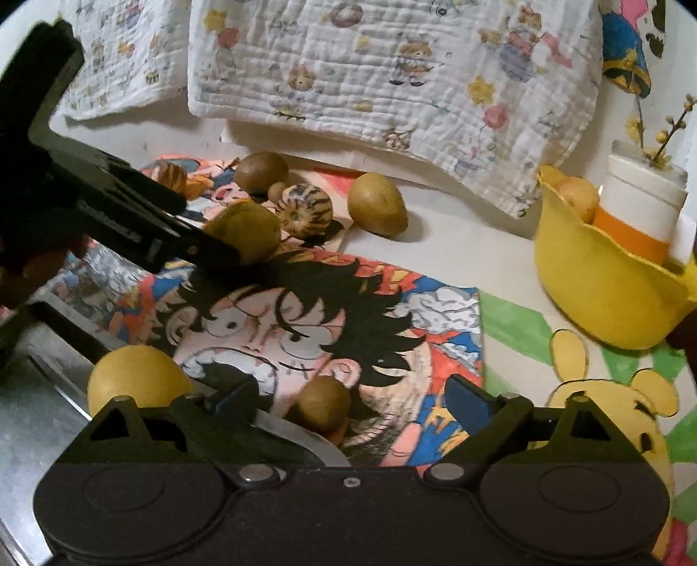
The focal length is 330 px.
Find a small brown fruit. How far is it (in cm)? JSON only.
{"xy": [324, 407], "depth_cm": 15.2}
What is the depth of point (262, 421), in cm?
14.8
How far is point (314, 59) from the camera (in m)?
0.28
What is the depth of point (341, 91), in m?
0.30
